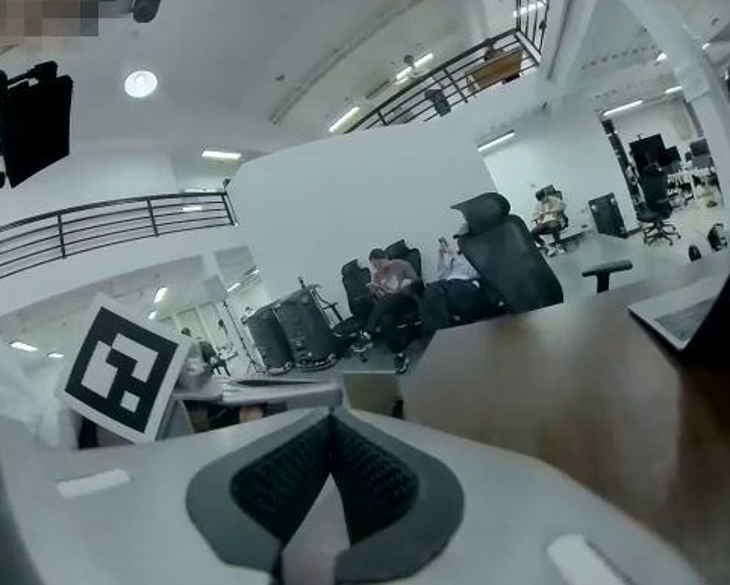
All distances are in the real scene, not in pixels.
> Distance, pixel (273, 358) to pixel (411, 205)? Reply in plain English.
2.89 m
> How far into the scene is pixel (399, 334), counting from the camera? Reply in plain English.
Approximately 2.23 m.
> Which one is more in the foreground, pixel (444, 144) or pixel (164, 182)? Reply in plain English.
Pixel (444, 144) is the nearer one.
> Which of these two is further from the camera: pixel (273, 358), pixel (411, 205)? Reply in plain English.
pixel (273, 358)
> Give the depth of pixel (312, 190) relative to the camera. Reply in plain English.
It's roughly 2.83 m from the lens.
